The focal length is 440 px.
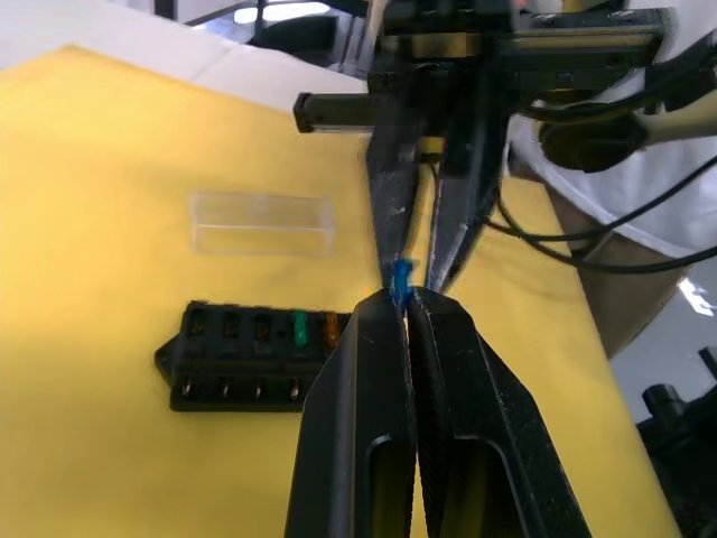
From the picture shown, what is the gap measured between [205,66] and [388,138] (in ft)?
1.585

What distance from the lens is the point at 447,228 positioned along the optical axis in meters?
0.112

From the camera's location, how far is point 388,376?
66mm

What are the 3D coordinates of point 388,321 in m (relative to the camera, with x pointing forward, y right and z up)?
(0.078, 0.005, -0.009)

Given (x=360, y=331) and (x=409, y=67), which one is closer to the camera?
(x=360, y=331)

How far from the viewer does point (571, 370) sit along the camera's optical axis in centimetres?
28.6

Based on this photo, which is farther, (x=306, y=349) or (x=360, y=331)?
(x=306, y=349)

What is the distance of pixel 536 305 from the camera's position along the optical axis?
32.7cm

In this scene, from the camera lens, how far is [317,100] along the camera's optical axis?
0.681ft

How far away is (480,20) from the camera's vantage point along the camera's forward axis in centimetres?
13.5

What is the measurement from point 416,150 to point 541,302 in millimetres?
239

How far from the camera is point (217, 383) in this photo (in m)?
0.204

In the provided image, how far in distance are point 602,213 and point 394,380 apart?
54.3 cm

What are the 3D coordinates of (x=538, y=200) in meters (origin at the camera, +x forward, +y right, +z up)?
(0.502, 0.201, 0.075)

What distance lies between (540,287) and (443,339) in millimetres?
299

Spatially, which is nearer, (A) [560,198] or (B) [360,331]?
(B) [360,331]

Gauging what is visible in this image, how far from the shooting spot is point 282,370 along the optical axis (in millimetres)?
208
